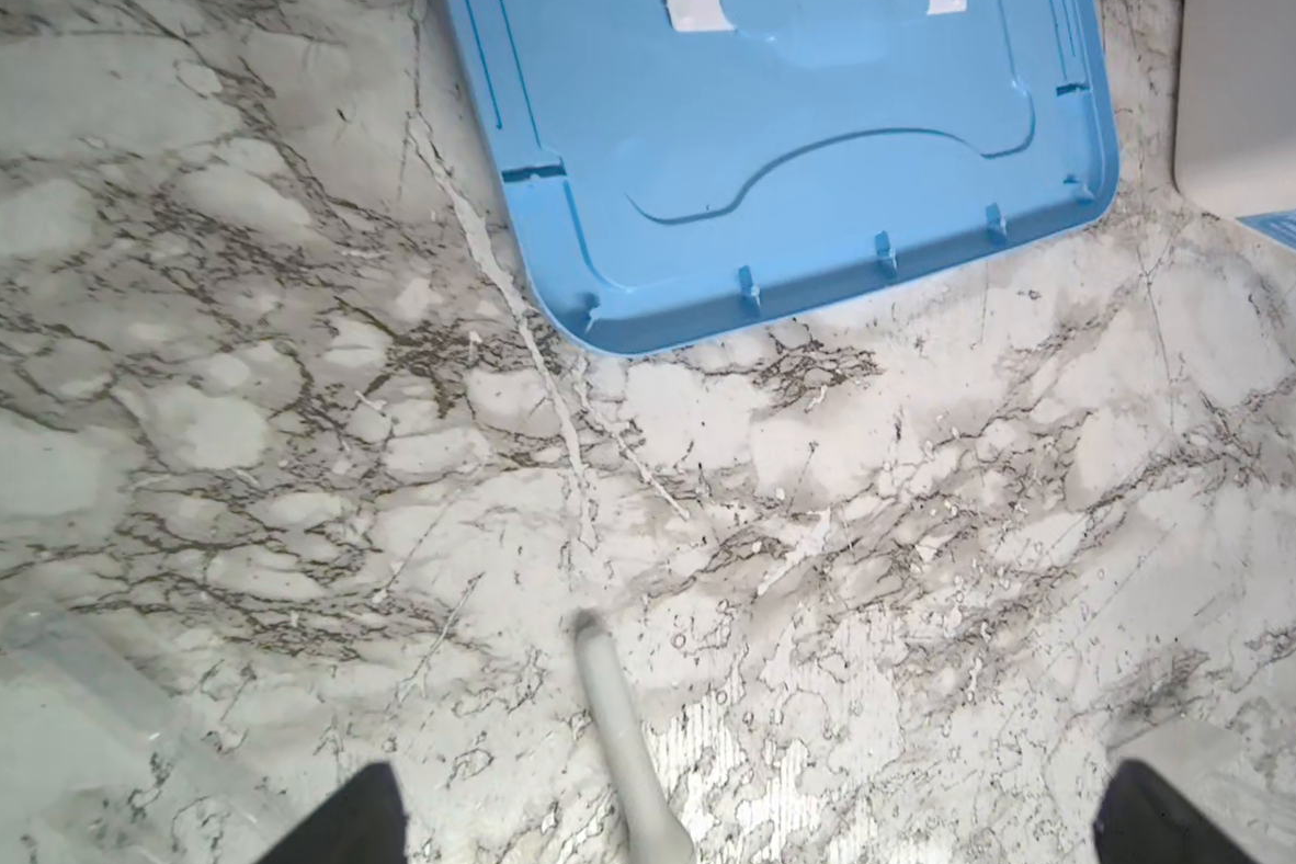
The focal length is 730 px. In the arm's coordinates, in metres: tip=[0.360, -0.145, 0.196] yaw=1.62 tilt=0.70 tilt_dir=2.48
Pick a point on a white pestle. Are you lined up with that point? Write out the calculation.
White pestle: pixel (661, 848)
Going straight down, the gripper lands at: (476, 567)
Error right in the picture ≈ 0.062 m
Error up in the picture ≈ -0.098 m
Picture right, in the arm's axes = (cos(yaw), sin(yaw)) = (cos(1.62), sin(1.62)) = (-0.049, 0.999)
Picture up, in the arm's axes = (-sin(yaw), cos(yaw)) = (-0.999, -0.049)
Move = error right × picture right + error up × picture up = 0.062 × (-0.049, 0.999) + (-0.098) × (-0.999, -0.049) = (0.095, 0.067) m
Target = tip + move = (0.360, -0.145) + (0.095, 0.067) = (0.455, -0.078) m
Distance to move = √(0.095² + 0.067²) = 0.116 m
Lined up (within 0.02 m)? 0.116 ≥ 0.02, so no
